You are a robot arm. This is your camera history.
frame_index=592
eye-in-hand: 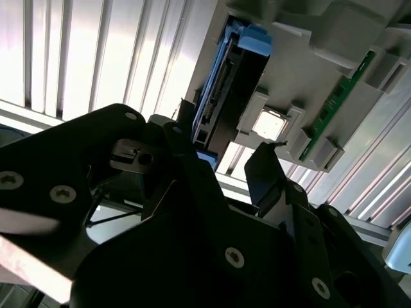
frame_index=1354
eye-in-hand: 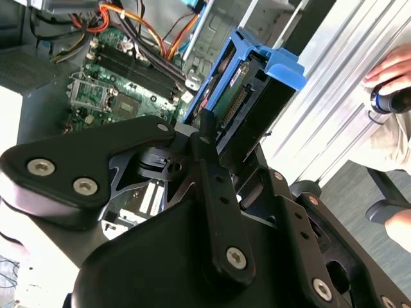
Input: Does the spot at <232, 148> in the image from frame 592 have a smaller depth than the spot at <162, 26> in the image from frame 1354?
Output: yes
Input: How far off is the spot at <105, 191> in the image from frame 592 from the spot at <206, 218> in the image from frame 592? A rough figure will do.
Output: around 53 inches
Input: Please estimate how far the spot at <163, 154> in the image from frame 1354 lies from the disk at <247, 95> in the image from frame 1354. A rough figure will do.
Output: around 2 inches
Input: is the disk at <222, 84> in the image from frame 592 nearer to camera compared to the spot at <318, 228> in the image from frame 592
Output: no
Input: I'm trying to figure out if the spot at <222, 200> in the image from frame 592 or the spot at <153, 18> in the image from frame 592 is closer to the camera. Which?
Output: the spot at <222, 200> in the image from frame 592
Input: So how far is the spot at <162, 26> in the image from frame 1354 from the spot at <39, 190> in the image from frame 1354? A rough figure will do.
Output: around 16 inches
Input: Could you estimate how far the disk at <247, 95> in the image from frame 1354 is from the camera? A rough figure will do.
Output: around 5 inches
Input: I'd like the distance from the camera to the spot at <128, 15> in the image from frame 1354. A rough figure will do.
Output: around 12 inches
